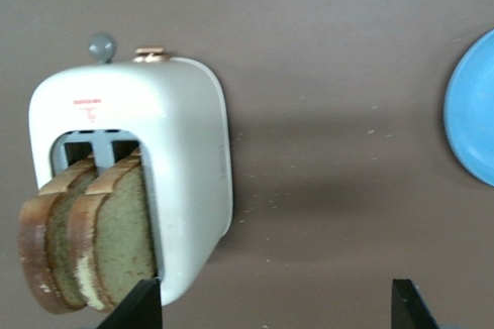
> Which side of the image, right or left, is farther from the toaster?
Right.
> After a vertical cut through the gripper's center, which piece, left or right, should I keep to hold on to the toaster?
Left.
